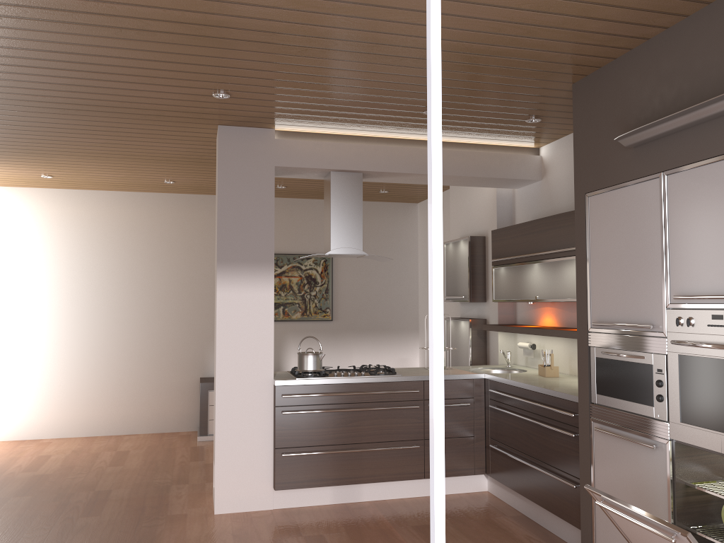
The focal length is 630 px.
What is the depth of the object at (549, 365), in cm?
461.0
